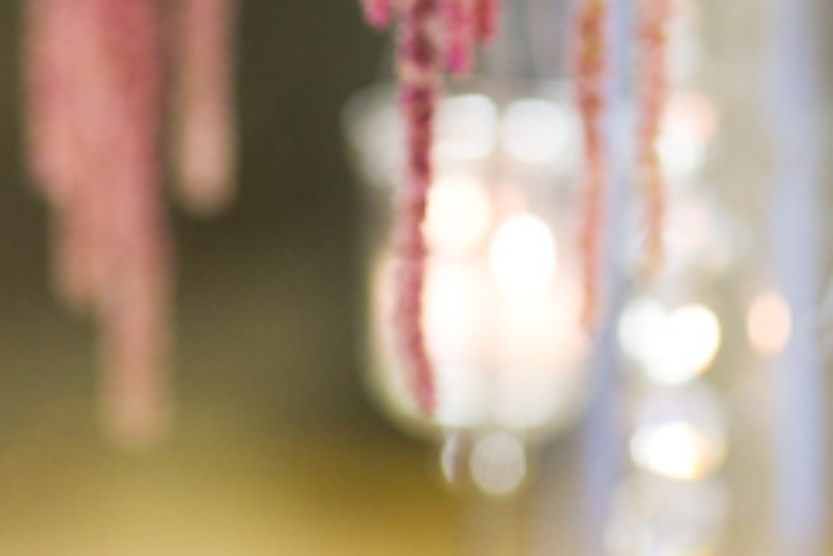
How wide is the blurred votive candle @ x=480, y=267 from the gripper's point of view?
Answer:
6 centimetres.
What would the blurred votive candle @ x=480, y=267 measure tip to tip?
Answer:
10 centimetres.
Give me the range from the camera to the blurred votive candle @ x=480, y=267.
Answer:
107 centimetres.
